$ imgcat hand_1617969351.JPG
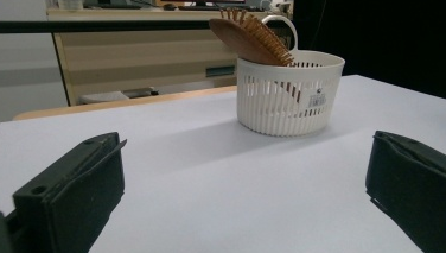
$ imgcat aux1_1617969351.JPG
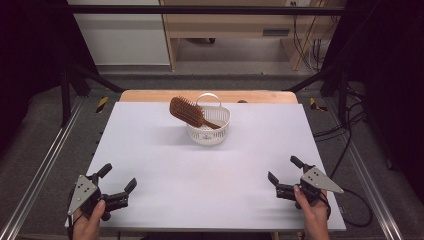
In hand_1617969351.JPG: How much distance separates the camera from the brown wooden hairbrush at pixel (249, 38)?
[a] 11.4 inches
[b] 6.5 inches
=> [a]
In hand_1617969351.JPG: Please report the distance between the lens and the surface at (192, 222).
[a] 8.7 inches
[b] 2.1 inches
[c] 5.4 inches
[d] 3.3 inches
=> [a]
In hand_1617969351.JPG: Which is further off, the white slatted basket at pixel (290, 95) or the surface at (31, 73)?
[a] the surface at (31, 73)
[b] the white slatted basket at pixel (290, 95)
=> [a]
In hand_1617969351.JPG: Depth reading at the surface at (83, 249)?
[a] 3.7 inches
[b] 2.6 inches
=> [b]
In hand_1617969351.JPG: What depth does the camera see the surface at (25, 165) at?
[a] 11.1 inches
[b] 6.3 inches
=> [a]
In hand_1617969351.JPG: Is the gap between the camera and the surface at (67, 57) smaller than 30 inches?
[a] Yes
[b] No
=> [b]
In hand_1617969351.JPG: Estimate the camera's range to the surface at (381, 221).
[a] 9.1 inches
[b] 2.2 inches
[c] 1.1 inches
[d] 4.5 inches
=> [a]
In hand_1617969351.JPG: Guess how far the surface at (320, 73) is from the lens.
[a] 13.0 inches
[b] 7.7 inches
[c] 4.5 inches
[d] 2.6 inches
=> [a]
